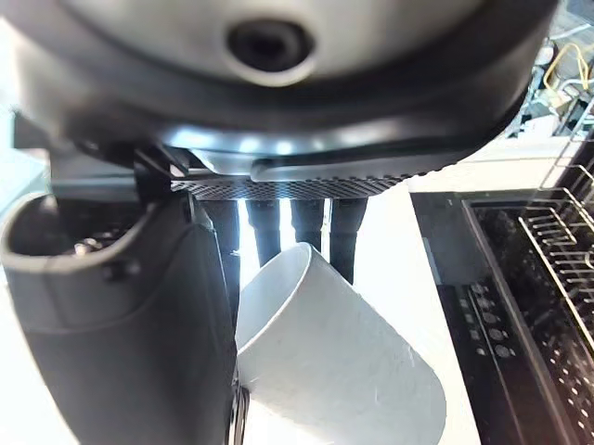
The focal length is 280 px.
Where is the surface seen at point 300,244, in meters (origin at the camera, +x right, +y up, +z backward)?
(0.002, -0.006, -0.141)

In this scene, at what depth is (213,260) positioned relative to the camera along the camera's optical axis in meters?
0.069

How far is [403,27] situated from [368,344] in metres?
0.117

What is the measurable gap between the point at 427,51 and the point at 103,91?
5.1 centimetres

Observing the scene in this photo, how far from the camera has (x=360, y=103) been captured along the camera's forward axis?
0.160 ft

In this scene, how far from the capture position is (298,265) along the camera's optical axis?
144mm

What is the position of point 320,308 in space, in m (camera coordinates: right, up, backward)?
(0.010, -0.031, -0.113)

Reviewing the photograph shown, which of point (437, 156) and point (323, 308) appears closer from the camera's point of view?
point (437, 156)

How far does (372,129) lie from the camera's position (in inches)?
2.07

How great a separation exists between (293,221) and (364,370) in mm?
76

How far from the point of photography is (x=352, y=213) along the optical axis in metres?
0.134

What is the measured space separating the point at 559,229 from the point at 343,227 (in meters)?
0.621

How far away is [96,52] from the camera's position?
0.040 metres

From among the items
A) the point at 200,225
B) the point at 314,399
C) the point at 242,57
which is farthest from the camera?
the point at 314,399

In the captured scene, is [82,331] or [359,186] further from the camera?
[359,186]

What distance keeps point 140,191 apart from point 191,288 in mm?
23

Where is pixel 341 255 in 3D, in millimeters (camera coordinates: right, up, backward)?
(24, -12, -149)

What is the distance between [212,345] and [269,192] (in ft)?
0.161

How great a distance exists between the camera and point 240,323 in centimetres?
14.9

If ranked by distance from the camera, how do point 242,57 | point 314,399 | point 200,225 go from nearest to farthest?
point 242,57 → point 200,225 → point 314,399

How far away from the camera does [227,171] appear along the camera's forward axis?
0.063 meters

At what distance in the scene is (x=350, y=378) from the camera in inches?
4.57

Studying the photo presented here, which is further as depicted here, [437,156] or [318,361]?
[318,361]
